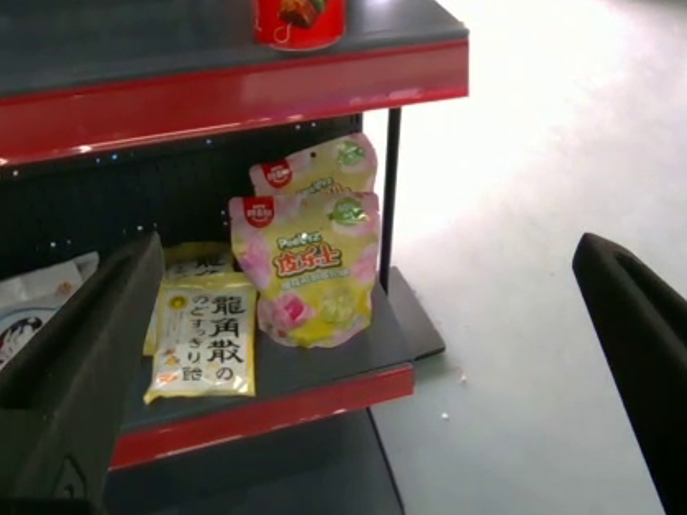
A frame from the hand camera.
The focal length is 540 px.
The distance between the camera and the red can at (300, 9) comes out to 34.8 cm.
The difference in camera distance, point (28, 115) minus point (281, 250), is -29.3 cm.
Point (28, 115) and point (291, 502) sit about 84.6 cm from each other.
